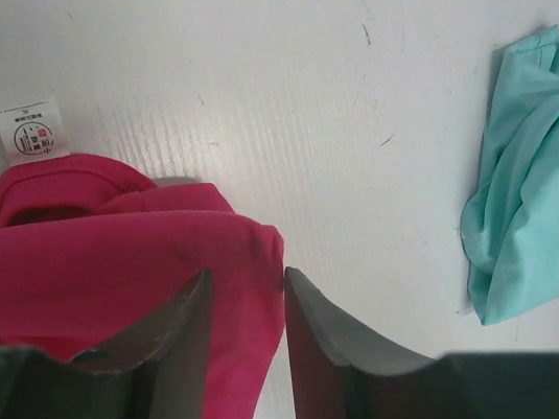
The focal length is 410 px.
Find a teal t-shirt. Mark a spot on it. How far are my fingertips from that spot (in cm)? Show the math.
Where the fingertips would meet: at (247, 278), depth: about 14.9 cm
Teal t-shirt: at (533, 183), depth: about 28.7 cm
Forward = object depth - fingertip depth = 28.7 - 14.9 = 13.8 cm
Right of the fingertips: about 20.2 cm
Down from the fingertips: about -5.1 cm
Distance = sqrt(forward^2 + right^2 + down^2) = sqrt(13.8^2 + 20.2^2 + (-5.1)^2) = 25.0 cm
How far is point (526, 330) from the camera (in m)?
0.41
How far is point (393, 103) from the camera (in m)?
0.27
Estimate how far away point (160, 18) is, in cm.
19.6
